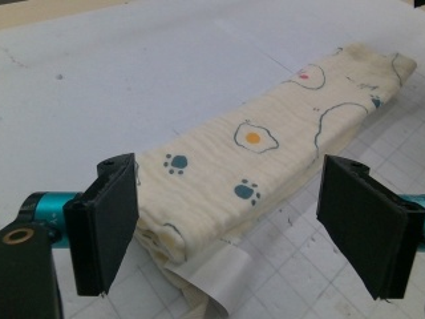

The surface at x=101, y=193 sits 2.8 inches from the camera.
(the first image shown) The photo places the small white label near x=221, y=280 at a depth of 5.5 inches.
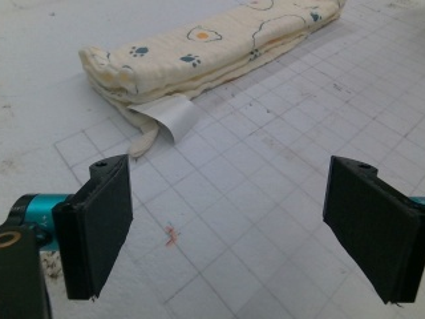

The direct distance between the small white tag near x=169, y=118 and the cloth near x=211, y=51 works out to 2.8 inches.
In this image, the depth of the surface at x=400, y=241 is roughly 2.7 inches.
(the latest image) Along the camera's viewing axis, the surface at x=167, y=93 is 7.9 inches out.
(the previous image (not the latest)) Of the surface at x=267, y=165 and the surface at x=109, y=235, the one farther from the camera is the surface at x=267, y=165.
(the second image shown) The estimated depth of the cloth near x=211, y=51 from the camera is 8.6 inches.
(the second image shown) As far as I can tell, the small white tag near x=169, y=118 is 7.2 inches from the camera.
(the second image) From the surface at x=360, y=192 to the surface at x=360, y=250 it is 0.7 inches.
